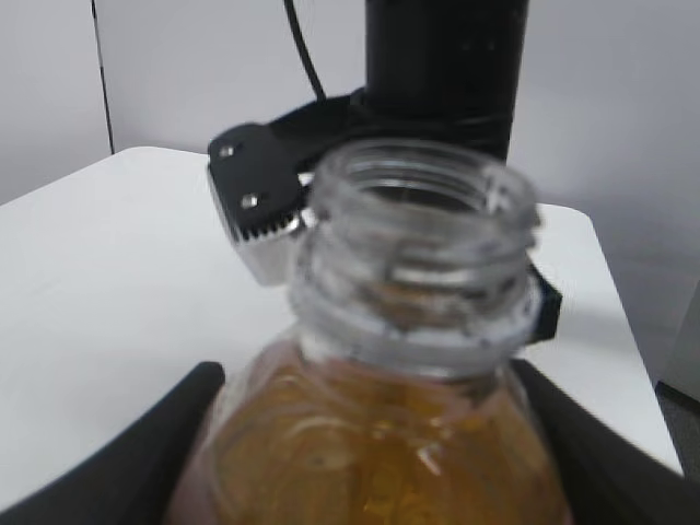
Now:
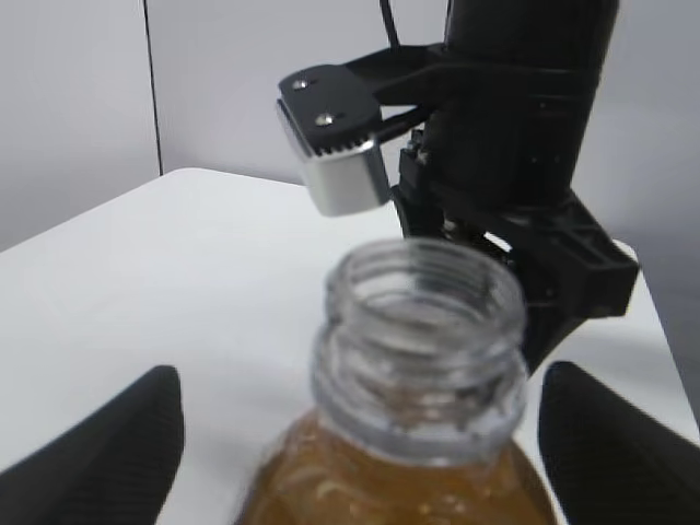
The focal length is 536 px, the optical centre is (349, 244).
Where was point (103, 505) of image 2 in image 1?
on the gripper
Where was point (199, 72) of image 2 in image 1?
[148, 45]
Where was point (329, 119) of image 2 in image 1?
moved
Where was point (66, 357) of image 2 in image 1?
[4, 341]
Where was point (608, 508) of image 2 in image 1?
on the gripper
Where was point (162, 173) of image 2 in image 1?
[113, 151]
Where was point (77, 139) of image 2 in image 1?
[18, 117]
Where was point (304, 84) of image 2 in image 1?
moved
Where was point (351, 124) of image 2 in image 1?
moved
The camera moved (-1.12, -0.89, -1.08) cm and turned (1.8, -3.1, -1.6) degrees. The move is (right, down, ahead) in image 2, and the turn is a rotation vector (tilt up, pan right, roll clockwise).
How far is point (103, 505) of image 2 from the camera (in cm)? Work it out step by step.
Match in image 1: it moves with the camera, so can't triangulate
Estimated depth ≈ 8.6 cm
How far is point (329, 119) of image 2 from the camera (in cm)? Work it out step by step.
Match in image 1: it moved, so can't triangulate
Estimated depth ≈ 15.6 cm
